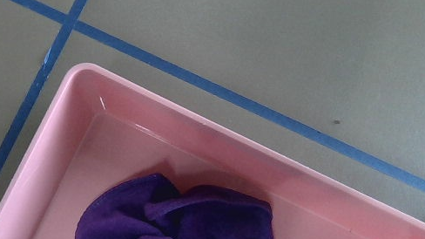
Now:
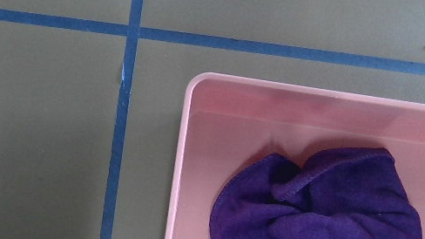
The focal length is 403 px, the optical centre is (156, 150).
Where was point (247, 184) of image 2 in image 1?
[127, 196]
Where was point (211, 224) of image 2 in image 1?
[78, 224]
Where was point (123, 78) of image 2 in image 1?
[45, 62]
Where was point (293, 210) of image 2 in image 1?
[156, 232]
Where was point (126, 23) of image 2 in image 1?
[66, 12]
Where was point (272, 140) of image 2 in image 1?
[165, 162]
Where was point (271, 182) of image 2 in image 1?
[149, 201]
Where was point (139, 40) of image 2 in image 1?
[73, 31]
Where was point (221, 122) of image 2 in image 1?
[123, 131]
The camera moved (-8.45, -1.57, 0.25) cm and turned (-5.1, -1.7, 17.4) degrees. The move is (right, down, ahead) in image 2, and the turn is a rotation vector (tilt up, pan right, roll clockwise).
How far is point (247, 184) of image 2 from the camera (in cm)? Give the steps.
Match in image 1: (127, 196)
Lens distortion: small
Corrected for the turn = (127, 196) rotated by (5.1, 1.7, -17.4) degrees = (149, 165)
Parallax in x = 149 - 247 = -98 px
Pixels from centre = 149 - 156 = -7 px
Depth = (focal length * move right - pixels from centre * move ahead) / parallax = (403 * (-8.45) - (-7) * 0.25) / (-98) = (-3405.35 - (-1.75)) / (-98) = -3403.6 / (-98) = 34.7 cm
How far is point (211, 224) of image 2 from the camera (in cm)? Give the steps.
Match in image 1: (78, 224)
Lens distortion: small
Corrected for the turn = (78, 224) rotated by (5.1, 1.7, -17.4) degrees = (111, 205)
Parallax in x = 111 - 211 = -100 px
Pixels from centre = 111 - 156 = -45 px
Depth = (focal length * move right - pixels from centre * move ahead) / parallax = (403 * (-8.45) - (-45) * 0.25) / (-100) = (-3405.35 - (-11.25)) / (-100) = -3394.1 / (-100) = 33.9 cm
